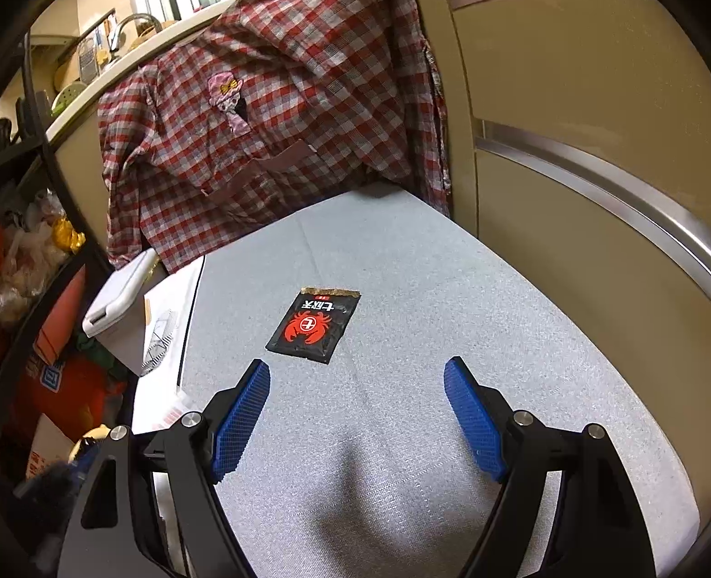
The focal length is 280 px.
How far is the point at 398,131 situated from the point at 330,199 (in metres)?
0.184

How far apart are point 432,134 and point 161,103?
57.5 centimetres

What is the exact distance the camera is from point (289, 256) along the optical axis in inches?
15.58

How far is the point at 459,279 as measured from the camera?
0.279 meters

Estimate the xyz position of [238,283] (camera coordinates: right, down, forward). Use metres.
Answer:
(-0.168, -0.008, 0.378)

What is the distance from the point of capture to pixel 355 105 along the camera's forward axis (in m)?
0.331

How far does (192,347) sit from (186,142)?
45.4 centimetres

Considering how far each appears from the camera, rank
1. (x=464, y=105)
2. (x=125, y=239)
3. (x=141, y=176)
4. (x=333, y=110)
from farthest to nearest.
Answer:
(x=125, y=239), (x=141, y=176), (x=333, y=110), (x=464, y=105)

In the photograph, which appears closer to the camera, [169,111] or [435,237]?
[435,237]

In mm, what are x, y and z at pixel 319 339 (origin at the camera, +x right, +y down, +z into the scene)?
(-34, 47, 259)

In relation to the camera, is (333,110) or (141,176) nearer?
(333,110)

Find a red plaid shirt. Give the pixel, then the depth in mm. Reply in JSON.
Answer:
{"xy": [265, 121], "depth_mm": 415}

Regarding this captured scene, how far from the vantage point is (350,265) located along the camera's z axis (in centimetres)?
34.3

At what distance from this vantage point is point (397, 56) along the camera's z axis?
30.0cm

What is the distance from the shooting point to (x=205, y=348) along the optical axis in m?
0.295

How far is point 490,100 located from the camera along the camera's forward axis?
8.55 inches

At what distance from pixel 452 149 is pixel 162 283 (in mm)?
539

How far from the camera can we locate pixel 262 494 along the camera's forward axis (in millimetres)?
161
